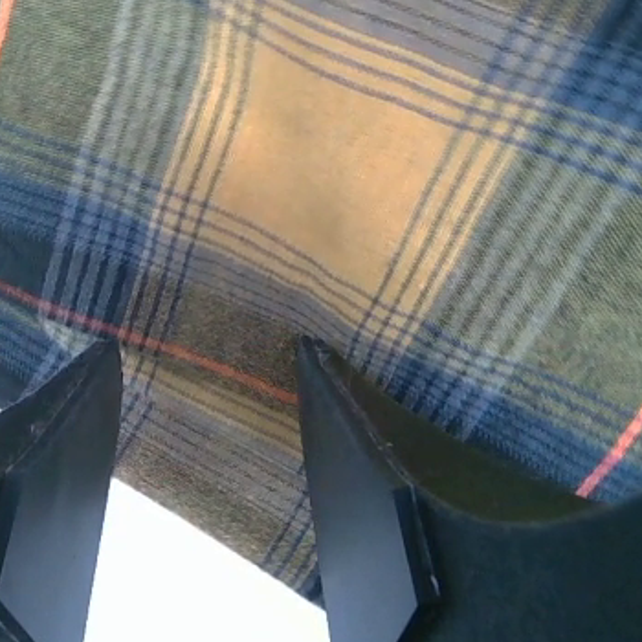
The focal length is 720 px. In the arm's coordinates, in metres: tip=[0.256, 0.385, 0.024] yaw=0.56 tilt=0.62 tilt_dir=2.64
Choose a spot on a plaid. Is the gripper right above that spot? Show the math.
Plaid: at (362, 147)
Where the gripper would land: (208, 357)
Error right in the picture ≈ 0.028 m
Error up in the picture ≈ 0.044 m
Picture right, in the arm's axes = (cos(yaw), sin(yaw)) = (cos(0.56), sin(0.56)) = (0.847, 0.531)
Picture up, in the arm's axes = (-sin(yaw), cos(yaw)) = (-0.531, 0.847)
Move = error right · picture right + error up · picture up = 0.028 · (0.847, 0.531) + 0.044 · (-0.531, 0.847) = (0.000, 0.052) m
Goal = tip + move = (0.256, 0.385) + (0.000, 0.052) = (0.256, 0.437) m
Length of the move = √(0.000² + 0.052²) = 0.052 m
Lined up (within 0.02 m)? 0.052 ≥ 0.02, so no
